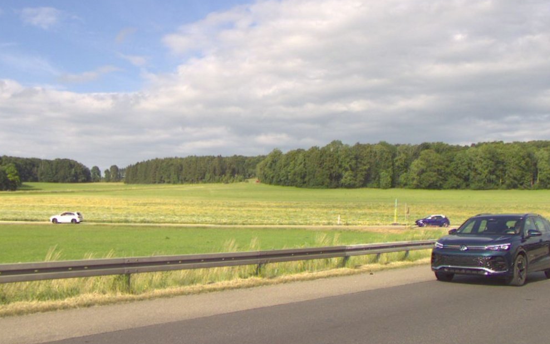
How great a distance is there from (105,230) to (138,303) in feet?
190

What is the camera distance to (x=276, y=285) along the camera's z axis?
40.9 ft

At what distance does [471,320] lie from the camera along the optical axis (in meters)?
8.62

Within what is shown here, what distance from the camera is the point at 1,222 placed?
70.7m

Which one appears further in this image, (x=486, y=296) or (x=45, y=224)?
(x=45, y=224)

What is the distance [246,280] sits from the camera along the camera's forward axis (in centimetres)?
1242

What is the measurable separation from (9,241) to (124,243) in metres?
10.6

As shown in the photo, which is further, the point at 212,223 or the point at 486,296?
the point at 212,223

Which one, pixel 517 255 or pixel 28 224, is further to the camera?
pixel 28 224

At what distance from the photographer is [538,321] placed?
8.62m

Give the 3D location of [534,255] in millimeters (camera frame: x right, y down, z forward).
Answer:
(5908, 1910, 14246)

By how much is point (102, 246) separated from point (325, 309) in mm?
35748

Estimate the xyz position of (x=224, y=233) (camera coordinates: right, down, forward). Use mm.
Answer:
(-5652, 6515, 61215)

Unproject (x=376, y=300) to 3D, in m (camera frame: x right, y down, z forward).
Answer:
(1.80, 2.25, 10.48)

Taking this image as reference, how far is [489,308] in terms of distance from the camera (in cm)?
975

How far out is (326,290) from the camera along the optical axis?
11673mm

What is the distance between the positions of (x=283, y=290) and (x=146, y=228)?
58.4 metres

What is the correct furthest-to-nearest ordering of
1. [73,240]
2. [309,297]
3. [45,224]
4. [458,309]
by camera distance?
[45,224] → [73,240] → [309,297] → [458,309]

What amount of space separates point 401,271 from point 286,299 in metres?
6.93

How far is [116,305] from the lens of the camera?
8.96 m

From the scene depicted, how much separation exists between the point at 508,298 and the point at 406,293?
1.73 m

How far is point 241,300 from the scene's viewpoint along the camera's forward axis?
998cm

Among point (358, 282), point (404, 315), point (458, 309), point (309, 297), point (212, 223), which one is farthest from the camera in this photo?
point (212, 223)
